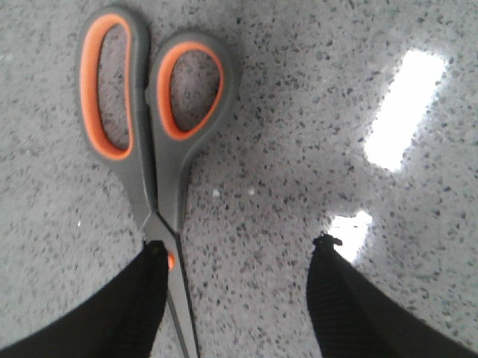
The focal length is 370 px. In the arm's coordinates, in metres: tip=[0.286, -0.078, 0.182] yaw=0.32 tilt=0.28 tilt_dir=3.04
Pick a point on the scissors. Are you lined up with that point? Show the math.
Scissors: at (153, 142)
Going straight down, the gripper lands at: (268, 206)
Offset right in the image ≈ -0.054 m
Offset up in the image ≈ 0.026 m
Image right, in the arm's axes = (cos(yaw), sin(yaw)) = (cos(0.32), sin(0.32)) = (0.949, 0.315)
Image up, in the arm's axes = (-sin(yaw), cos(yaw)) = (-0.315, 0.949)
Move = offset right * image right + offset up * image up = -0.054 * (0.949, 0.315) + 0.026 * (-0.315, 0.949) = (-0.059, 0.008) m
Target = tip + move = (0.286, -0.078) + (-0.059, 0.008) = (0.227, -0.070) m
Distance to move = sqrt((-0.059)^2 + 0.008^2) = 0.060 m
Lined up (within 0.02 m)? 0.060 >= 0.02, so no
